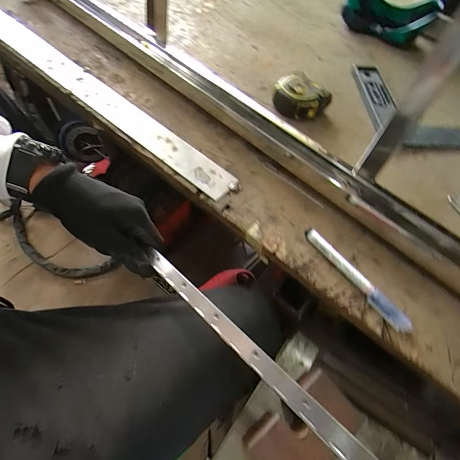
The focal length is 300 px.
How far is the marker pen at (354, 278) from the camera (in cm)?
32.1
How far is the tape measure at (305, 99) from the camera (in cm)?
46.7
